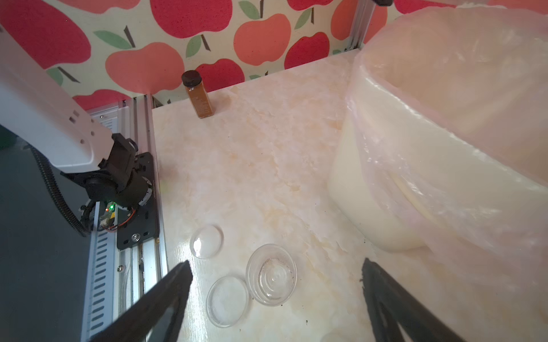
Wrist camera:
Q: Is 64 cm more than the distance from the fingertips to the empty jar?
A: yes
